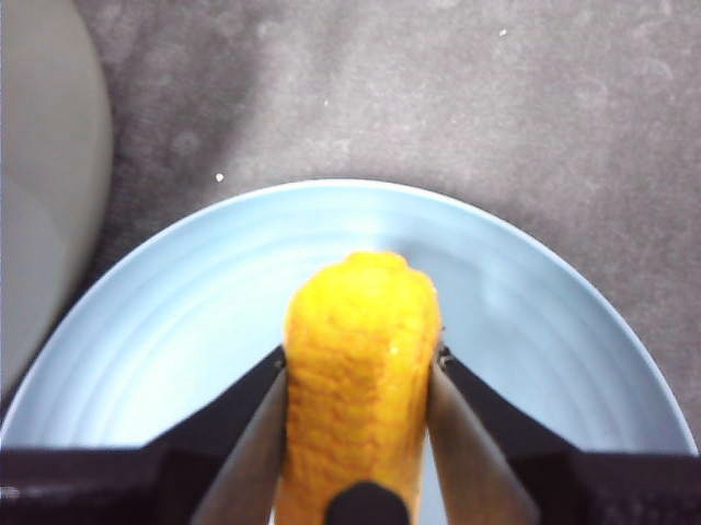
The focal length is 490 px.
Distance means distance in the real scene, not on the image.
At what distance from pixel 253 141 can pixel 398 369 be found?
0.13 metres

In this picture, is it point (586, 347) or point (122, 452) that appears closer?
point (122, 452)

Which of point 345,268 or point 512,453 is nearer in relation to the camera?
point 512,453

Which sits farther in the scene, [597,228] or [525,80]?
[525,80]

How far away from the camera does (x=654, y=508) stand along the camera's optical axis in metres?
0.05

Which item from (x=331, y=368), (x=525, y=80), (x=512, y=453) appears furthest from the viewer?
(x=525, y=80)

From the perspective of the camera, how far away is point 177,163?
7.94 inches

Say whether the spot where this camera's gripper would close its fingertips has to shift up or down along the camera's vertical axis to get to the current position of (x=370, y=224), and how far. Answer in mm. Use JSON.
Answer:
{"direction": "up", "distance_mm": 38}

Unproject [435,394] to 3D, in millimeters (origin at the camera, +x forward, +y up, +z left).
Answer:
(113, -31, -17)

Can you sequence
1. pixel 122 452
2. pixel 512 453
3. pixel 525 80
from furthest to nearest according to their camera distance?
1. pixel 525 80
2. pixel 512 453
3. pixel 122 452

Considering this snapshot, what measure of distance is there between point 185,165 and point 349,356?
13.0 centimetres

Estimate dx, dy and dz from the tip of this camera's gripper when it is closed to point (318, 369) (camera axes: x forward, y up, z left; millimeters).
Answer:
(-24, 2, 9)

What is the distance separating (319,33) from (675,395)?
0.19 m

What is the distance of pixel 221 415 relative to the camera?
0.297ft

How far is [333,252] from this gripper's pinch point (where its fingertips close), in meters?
0.05

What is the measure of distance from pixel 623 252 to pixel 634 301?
1.7 centimetres

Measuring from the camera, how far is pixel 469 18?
0.671ft

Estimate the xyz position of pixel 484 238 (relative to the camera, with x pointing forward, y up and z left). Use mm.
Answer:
(156, 7, -40)

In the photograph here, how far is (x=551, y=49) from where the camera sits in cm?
19.5

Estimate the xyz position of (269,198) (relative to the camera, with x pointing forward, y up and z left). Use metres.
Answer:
(0.165, 0.021, 0.030)

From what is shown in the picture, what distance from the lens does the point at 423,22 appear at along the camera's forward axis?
207 millimetres

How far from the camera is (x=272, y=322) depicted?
0.562ft

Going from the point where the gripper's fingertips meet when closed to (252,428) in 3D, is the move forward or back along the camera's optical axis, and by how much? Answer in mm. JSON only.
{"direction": "back", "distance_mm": 43}

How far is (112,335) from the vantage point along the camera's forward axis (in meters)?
0.17

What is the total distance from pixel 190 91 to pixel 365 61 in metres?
0.08

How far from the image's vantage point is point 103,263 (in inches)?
7.54

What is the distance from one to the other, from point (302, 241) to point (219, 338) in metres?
0.04
